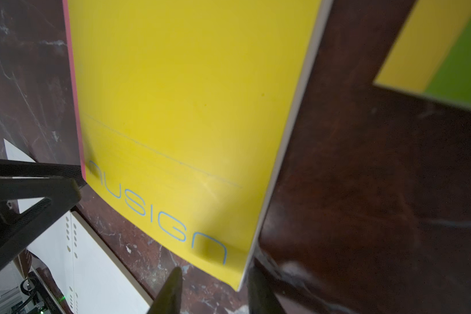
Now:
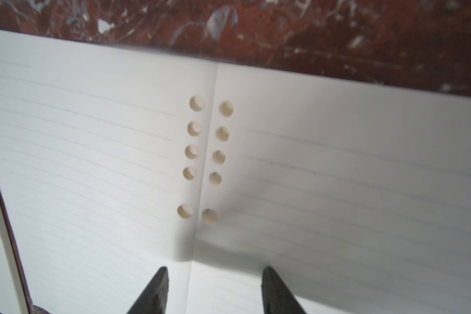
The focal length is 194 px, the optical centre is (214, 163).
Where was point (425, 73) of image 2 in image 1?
out of view
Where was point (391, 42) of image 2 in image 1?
out of view
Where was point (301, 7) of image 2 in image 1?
out of view
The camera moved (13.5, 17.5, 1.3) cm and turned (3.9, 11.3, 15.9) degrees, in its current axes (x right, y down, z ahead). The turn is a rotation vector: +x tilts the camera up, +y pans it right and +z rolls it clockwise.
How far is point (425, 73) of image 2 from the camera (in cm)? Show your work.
Match in image 1: out of view, so can't triangulate
Estimated depth ~ 6.0 cm
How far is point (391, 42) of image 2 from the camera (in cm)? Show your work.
Match in image 1: out of view, so can't triangulate
Estimated depth ~ 6.0 cm
